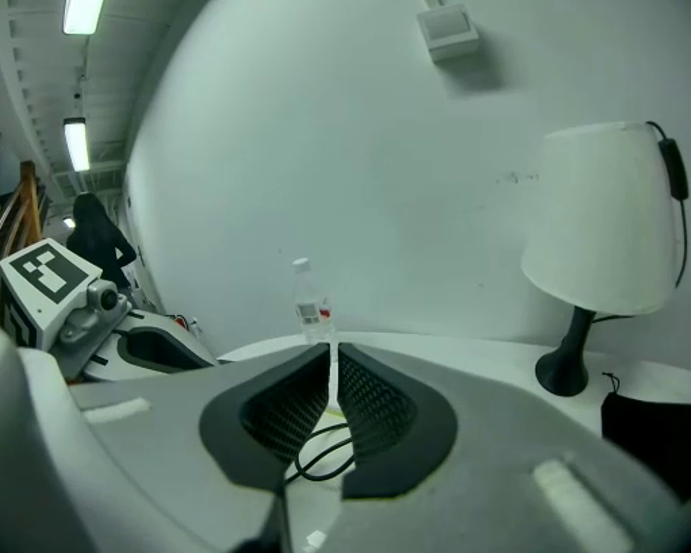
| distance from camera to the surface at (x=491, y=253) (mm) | 312 |
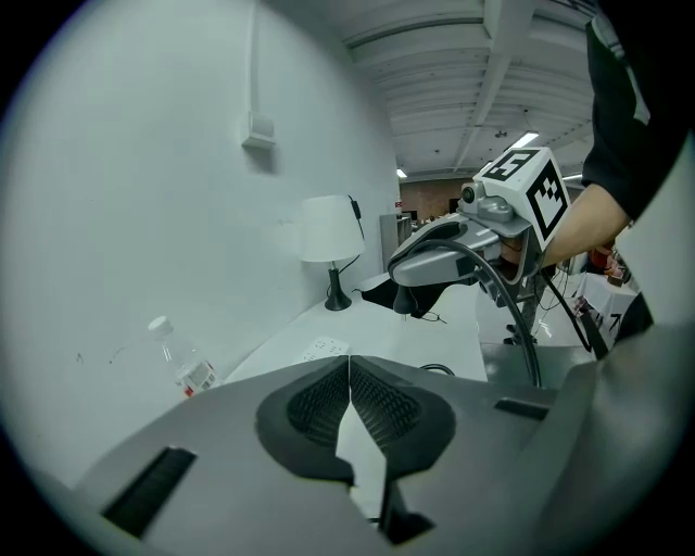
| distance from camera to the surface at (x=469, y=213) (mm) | 153 |
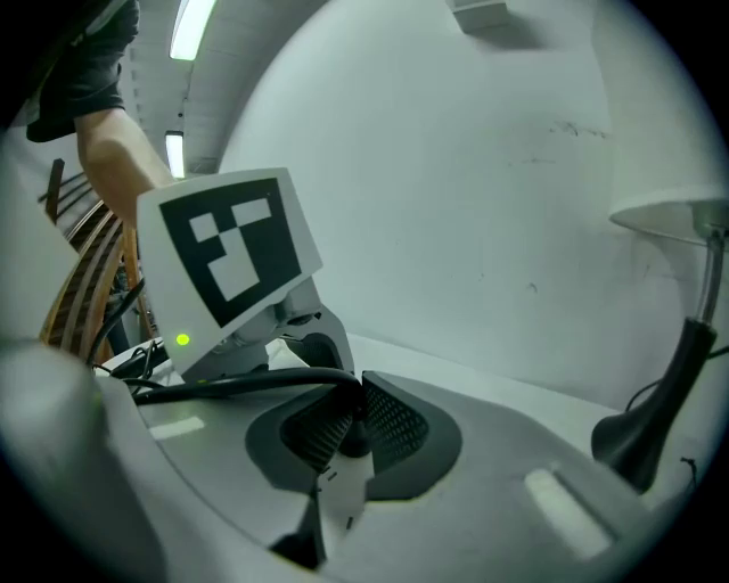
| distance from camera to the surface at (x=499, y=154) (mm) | 134 |
